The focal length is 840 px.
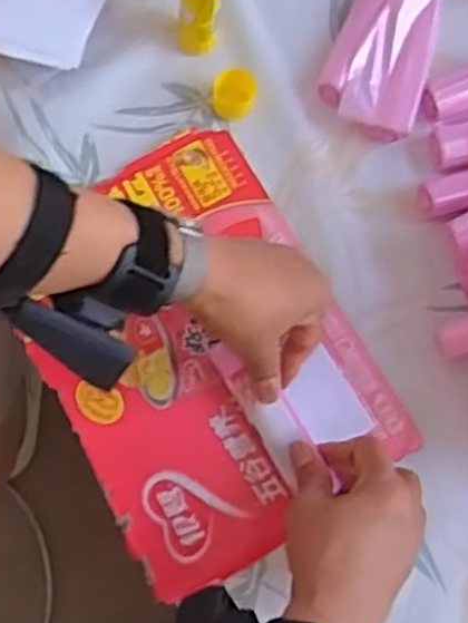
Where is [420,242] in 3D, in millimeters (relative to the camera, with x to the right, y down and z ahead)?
(134, -50, 604)

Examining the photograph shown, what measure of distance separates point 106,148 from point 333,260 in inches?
7.30

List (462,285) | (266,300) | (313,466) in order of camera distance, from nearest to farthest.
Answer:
(266,300) → (313,466) → (462,285)

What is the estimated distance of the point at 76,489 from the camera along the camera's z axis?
1047mm

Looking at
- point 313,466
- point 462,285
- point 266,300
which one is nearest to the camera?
point 266,300

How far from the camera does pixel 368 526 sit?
468 mm

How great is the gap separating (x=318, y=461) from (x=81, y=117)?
0.300 metres

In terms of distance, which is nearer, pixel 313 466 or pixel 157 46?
pixel 313 466

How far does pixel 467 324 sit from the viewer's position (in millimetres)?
576

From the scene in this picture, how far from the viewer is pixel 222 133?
24.33 inches

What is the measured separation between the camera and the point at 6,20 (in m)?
0.569

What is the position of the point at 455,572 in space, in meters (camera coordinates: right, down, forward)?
(0.145, 0.170, 0.569)

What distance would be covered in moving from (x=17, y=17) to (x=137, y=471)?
0.324 m

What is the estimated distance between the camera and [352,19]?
624 mm

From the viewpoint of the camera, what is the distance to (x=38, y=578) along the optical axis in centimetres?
100.1

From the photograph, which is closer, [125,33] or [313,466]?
[313,466]

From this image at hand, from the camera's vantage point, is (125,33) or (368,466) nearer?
(368,466)

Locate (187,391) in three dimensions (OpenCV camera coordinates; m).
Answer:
(-0.032, 0.054, 0.576)

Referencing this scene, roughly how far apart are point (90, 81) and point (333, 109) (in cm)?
18.4

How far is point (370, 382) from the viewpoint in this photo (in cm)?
58.7

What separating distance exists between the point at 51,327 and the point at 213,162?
229mm

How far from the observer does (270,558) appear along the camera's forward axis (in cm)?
56.6

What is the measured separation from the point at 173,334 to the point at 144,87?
0.627 ft
